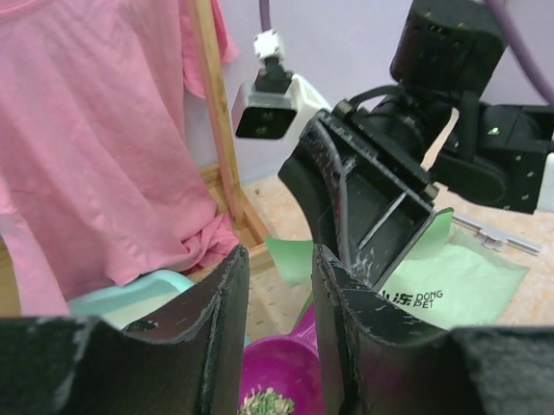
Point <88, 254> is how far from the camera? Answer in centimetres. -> 40.4
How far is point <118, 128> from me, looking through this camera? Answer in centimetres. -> 40.4
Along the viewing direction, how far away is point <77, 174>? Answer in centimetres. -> 33.9
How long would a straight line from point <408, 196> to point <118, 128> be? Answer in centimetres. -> 31.4
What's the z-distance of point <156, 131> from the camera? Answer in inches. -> 18.1
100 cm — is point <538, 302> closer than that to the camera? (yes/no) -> yes
